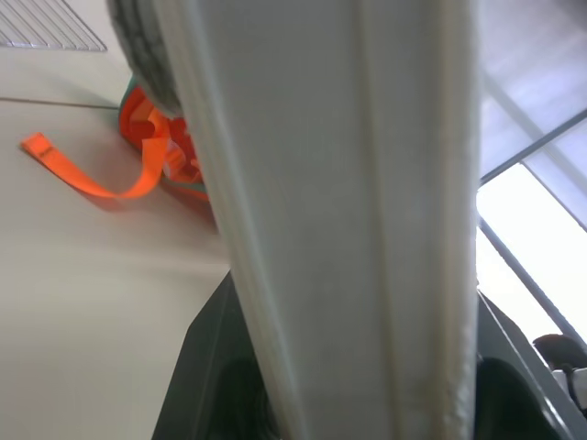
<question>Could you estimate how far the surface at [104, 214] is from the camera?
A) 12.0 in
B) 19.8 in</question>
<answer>A)</answer>
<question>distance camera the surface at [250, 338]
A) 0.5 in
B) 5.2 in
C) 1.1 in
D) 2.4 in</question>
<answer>D)</answer>
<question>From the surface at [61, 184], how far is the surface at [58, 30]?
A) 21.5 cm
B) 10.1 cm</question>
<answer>A)</answer>
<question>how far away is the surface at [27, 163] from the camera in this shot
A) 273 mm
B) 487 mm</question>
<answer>A)</answer>
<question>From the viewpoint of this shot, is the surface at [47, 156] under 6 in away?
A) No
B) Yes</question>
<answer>A)</answer>
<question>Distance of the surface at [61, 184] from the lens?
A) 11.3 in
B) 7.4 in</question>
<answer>A)</answer>
